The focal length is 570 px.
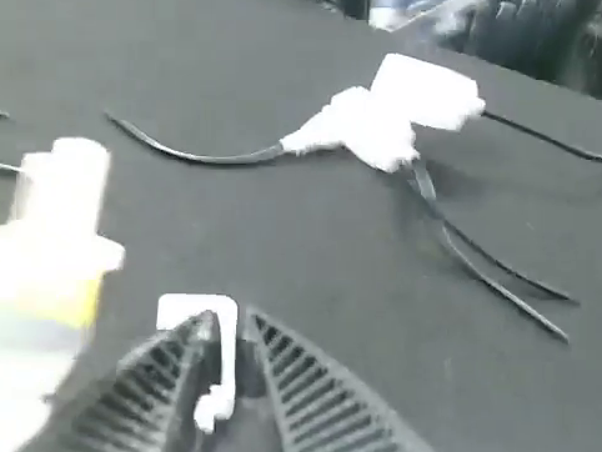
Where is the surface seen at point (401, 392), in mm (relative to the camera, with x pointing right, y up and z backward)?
(43, -72, -246)

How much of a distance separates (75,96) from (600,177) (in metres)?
0.326

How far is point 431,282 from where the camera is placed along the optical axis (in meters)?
0.285

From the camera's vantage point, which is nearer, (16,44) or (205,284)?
(205,284)

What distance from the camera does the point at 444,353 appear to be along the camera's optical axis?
0.260 metres

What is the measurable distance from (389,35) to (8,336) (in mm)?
375

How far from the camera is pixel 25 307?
0.122m

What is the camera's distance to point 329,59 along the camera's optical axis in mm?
408

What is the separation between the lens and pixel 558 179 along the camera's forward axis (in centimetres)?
34.2

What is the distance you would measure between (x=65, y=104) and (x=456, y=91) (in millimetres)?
239

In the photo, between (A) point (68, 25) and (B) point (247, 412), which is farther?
(A) point (68, 25)

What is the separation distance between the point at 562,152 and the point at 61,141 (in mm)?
303

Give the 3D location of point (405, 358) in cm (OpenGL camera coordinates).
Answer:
(4.7, -6.0, -25.7)

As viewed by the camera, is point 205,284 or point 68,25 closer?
point 205,284

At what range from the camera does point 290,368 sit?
0.107 meters

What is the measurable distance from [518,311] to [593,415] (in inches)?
2.12

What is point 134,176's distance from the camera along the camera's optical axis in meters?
0.320

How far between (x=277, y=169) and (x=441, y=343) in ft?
0.444

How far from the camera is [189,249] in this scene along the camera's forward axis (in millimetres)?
289

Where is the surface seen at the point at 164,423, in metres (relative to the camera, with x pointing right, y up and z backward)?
(-0.021, -0.031, -0.088)

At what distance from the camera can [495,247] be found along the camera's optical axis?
11.97 inches

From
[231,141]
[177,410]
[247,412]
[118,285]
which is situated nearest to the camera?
[177,410]

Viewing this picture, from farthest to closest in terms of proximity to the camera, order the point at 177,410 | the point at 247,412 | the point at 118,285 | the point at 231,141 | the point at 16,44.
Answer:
the point at 16,44
the point at 231,141
the point at 118,285
the point at 247,412
the point at 177,410
